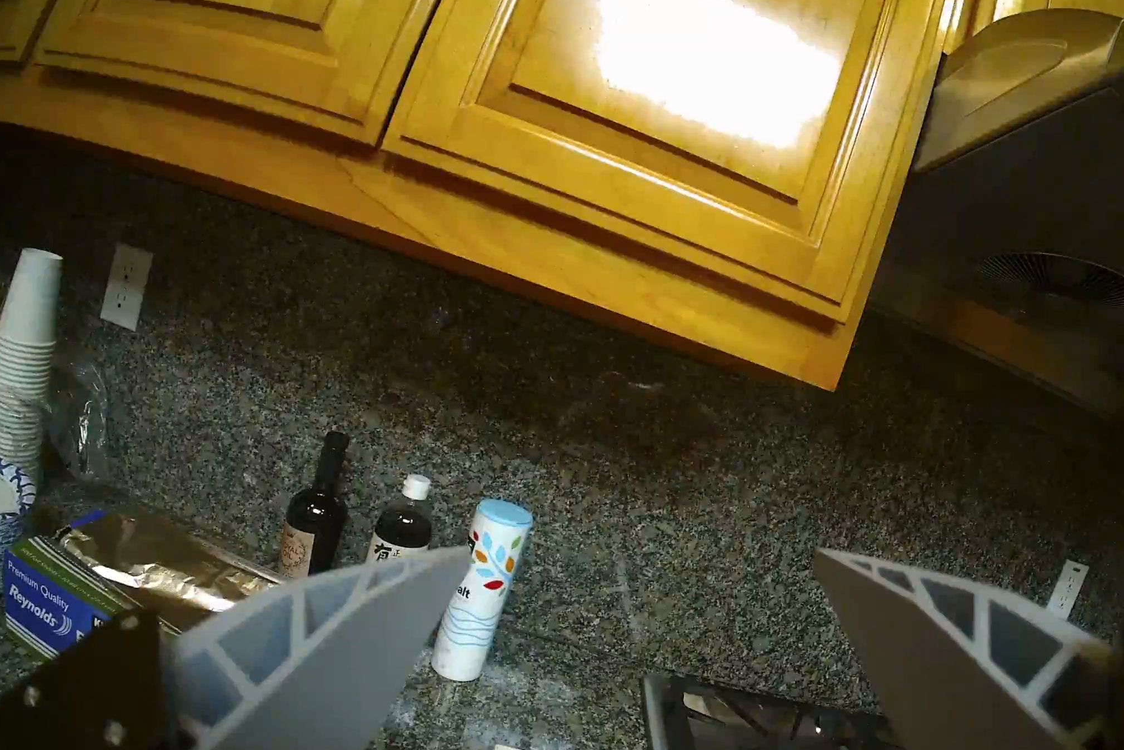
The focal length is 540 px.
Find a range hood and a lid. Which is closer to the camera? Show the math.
Range hood: pixel (1097, 233), depth ≈ 42.5 cm
Lid: pixel (504, 512), depth ≈ 62.2 cm
Comparison: 42.5 < 62.2
Closer to the camera: range hood
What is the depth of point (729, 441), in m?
0.775
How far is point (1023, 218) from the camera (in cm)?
46.2
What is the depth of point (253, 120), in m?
0.392
